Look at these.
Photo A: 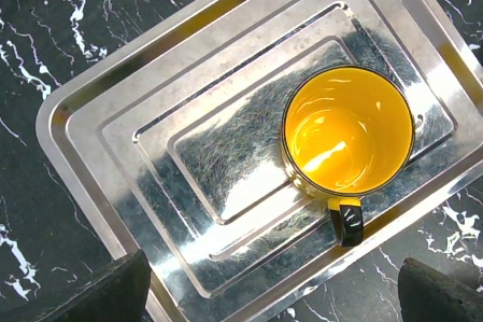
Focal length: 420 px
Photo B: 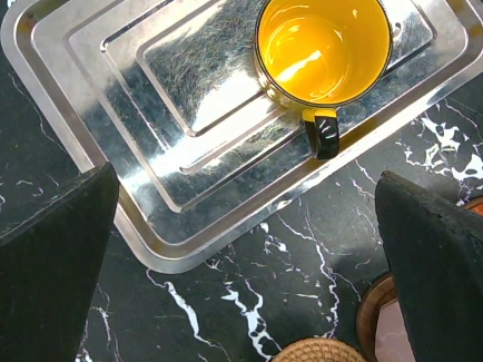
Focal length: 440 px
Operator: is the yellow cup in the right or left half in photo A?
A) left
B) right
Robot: B)
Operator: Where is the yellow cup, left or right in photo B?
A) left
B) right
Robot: B)
